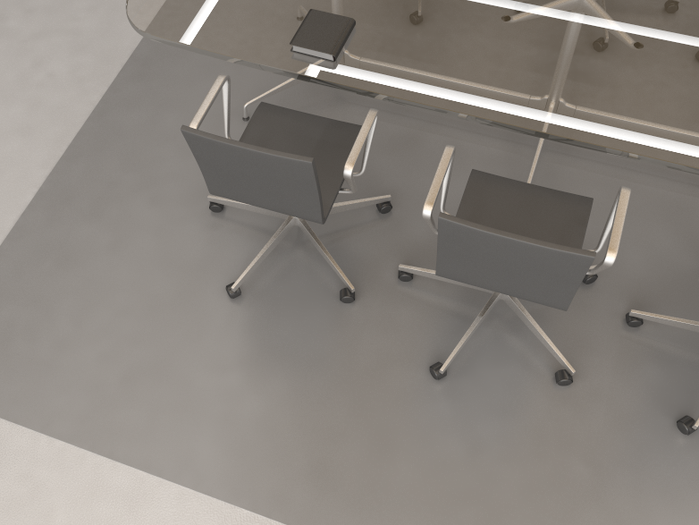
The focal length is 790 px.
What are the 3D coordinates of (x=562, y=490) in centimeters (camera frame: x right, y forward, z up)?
(68, 255, -73)

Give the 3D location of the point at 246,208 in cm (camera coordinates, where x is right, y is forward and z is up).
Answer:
(-40, 309, 21)

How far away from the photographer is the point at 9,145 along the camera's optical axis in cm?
341

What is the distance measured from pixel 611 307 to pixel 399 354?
31.3 inches

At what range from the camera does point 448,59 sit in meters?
2.59

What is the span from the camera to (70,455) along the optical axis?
264 cm

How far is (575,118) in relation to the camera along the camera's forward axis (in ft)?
8.00

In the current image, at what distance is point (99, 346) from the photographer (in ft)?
9.39

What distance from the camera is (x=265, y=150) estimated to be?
2.30m

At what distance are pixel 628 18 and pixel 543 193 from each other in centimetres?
63

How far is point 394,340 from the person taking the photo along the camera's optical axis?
2.85m

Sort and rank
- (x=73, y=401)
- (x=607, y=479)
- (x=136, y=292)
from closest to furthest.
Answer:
1. (x=607, y=479)
2. (x=73, y=401)
3. (x=136, y=292)

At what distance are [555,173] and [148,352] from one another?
1.75 m

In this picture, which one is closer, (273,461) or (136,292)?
(273,461)

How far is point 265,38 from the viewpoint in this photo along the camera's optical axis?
267cm

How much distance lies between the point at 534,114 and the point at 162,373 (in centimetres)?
153

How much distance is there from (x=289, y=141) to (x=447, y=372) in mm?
984

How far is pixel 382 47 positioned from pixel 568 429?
141 centimetres

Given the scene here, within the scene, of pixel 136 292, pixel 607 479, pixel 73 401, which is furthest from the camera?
pixel 136 292

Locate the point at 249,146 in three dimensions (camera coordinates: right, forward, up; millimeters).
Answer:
(-291, 2312, 338)

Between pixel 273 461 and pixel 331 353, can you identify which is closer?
pixel 273 461

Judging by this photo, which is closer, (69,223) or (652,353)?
(652,353)

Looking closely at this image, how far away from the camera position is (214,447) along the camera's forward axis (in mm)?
2645
